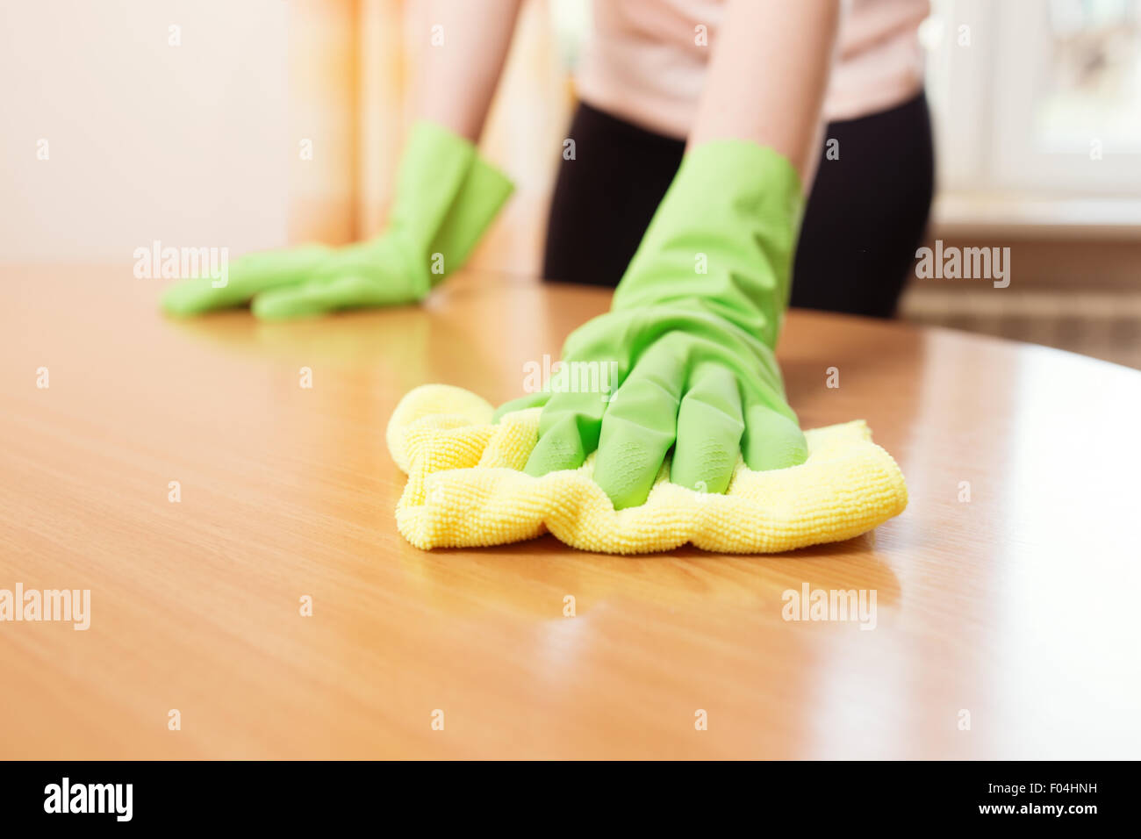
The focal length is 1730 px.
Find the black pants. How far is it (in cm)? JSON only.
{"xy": [834, 220], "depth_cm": 153.1}
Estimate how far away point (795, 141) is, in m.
1.004
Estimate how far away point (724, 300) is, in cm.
96.2
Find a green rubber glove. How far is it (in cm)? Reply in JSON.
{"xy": [685, 339], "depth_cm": 89.2}
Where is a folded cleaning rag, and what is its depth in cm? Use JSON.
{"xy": [583, 512], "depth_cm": 73.0}
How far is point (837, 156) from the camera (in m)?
1.543
